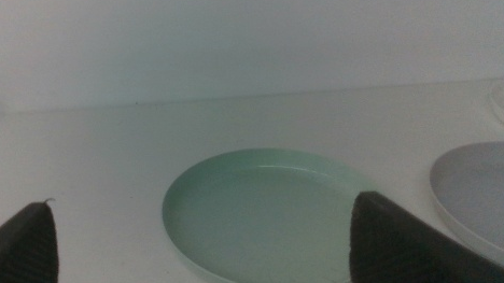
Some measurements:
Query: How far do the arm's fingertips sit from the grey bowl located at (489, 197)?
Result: Approximately 40.7 centimetres.
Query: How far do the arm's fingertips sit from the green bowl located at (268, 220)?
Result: Approximately 30.7 centimetres.
